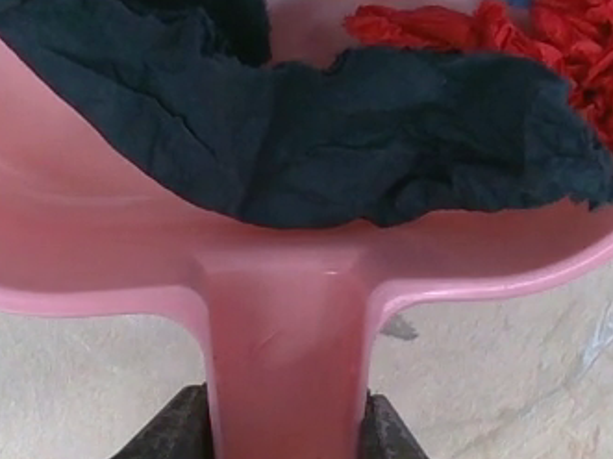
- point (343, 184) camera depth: 12.5 cm
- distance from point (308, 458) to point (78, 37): 7.5 cm
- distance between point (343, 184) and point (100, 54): 4.1 cm
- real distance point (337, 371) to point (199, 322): 2.4 cm
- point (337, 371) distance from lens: 12.8 cm
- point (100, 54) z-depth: 11.7 cm
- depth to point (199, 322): 12.4 cm
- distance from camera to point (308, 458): 13.1 cm
